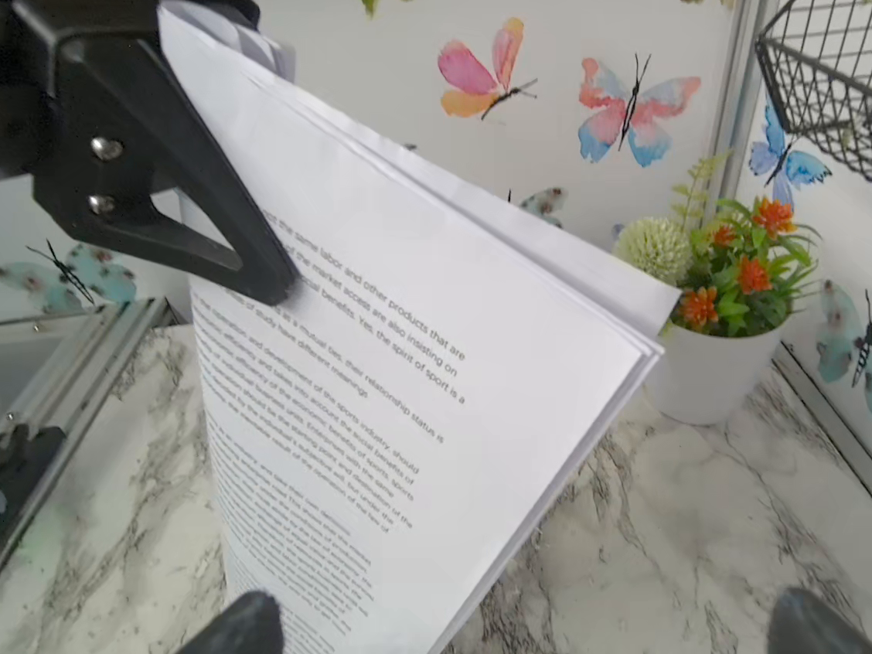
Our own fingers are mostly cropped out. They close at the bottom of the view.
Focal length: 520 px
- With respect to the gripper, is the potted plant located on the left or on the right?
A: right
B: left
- A
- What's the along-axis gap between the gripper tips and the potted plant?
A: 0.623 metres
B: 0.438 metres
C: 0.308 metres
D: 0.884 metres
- C
